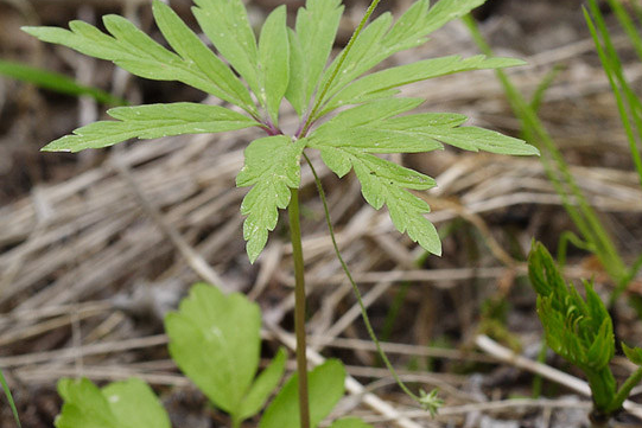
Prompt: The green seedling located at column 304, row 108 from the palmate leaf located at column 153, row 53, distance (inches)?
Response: In the real scene, the green seedling located at column 304, row 108 and the palmate leaf located at column 153, row 53 are separated by 1.1 inches, point to point.

